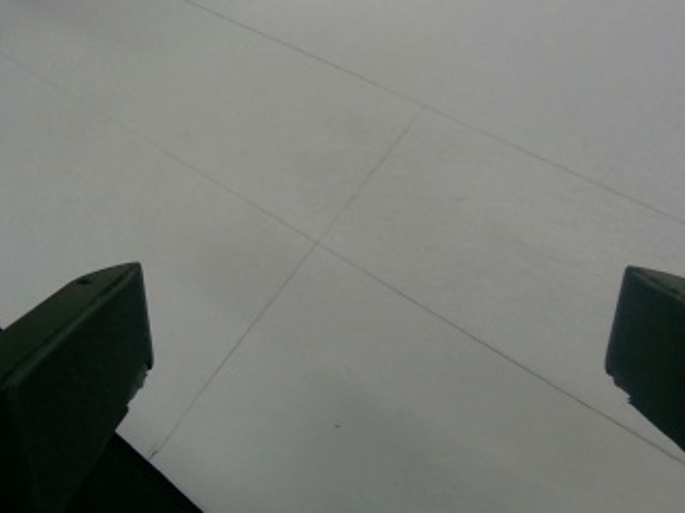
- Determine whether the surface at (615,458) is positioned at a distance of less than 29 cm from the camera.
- Yes.
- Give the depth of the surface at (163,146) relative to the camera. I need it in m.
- Around 0.237 m.
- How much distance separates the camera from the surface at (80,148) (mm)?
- Around 240 mm.
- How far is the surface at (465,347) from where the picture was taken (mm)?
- Around 185 mm.
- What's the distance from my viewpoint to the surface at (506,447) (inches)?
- Around 6.7 in.
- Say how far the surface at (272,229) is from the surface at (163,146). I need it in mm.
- Around 79 mm.
